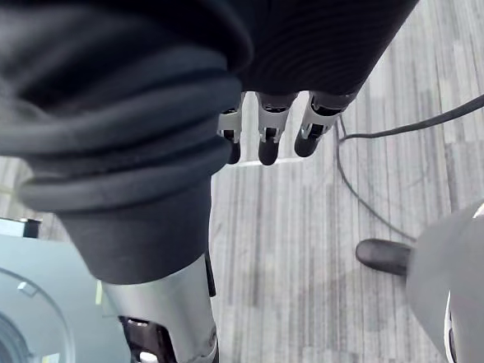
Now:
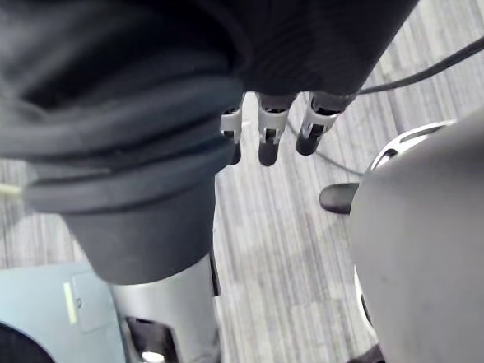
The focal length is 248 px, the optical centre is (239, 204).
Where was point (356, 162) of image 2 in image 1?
[402, 221]
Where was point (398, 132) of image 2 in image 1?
[452, 202]
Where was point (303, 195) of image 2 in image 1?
[340, 239]
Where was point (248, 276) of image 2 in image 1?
[267, 305]
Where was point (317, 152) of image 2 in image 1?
[363, 202]
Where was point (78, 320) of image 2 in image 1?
[101, 303]
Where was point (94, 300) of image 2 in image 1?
hidden
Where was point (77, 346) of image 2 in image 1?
[96, 326]
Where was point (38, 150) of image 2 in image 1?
on the gripper
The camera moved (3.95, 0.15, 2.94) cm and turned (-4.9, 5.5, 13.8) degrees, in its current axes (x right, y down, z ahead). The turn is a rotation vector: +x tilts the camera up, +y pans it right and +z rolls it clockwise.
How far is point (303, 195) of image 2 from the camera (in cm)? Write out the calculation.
Match in image 1: (340, 239)
Lens distortion: small
Without the rotation = (340, 239) rotated by (4.9, -5.5, -13.8) degrees = (316, 196)
Parallax in x = 316 - 303 = 13 px
Pixels from centre = 316 - 239 = 77 px
Depth = (focal length * move right - pixels from centre * move ahead) / parallax = (248 * 3.95 - 77 * 2.94) / 13 = (979.6 - 226.38) / 13 = 753.22 / 13 = 57.9 cm
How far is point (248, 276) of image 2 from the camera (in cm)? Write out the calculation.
Match in image 1: (267, 305)
Lens distortion: small
Without the rotation = (267, 305) rotated by (4.9, -5.5, -13.8) degrees = (263, 274)
Parallax in x = 263 - 248 = 15 px
Pixels from centre = 263 - 239 = 24 px
Depth = (focal length * move right - pixels from centre * move ahead) / parallax = (248 * 3.95 - 24 * 2.94) / 15 = (979.6 - 70.56) / 15 = 909.04 / 15 = 60.6 cm
